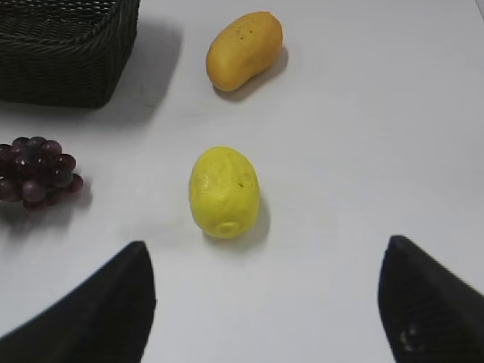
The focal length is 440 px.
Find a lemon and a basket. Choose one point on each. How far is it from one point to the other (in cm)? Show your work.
Lemon: at (223, 183), depth ≈ 34.5 cm
Basket: at (59, 63), depth ≈ 40.6 cm
Difference in the image plane ≈ 19.3 cm
Depth difference = 40.6 − 34.5 = 6.1 cm
Total distance = √(difference in the image plane² + depth difference²) = √(19.3² + 6.1²) = 20.2 cm
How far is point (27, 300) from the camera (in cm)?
35.3
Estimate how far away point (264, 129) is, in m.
0.463
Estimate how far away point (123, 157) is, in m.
0.444
